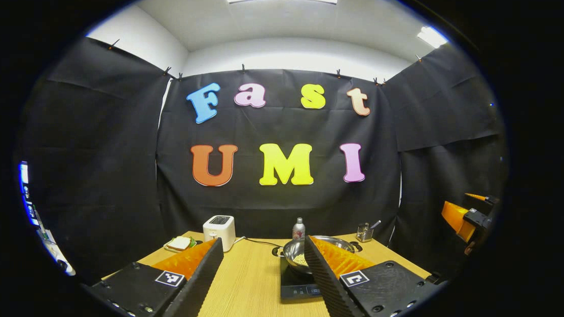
- Of the two, the flat black induction cooktop at [300, 287] and the silver cap at [299, 220], which is closest to the camera?
= flat black induction cooktop
- Which one is closer to the lens, the white two-slot toaster at [219, 230] or the spot at [271, 289], in this image?
= spot at [271, 289]
- In three-dimensional space, how far apart are the spot at [345, 72] and the spot at [174, 137] (millimeters)? Just the number.
= 1487
- Need the farther of the spot at [188, 89] and the spoon at [376, 224] from the camera.
= spot at [188, 89]
- Q: distance between the spot at [401, 144] and the silver cap at [299, 220] (millimeters)? Just the number.
= 968
- More than 440 mm between the camera and the spot at [374, 198]? Yes or no?
= yes
- Length of the straight line joining the white two-slot toaster at [219, 230] and the spoon at [376, 224] (millimeters)? Just the number.
= 747
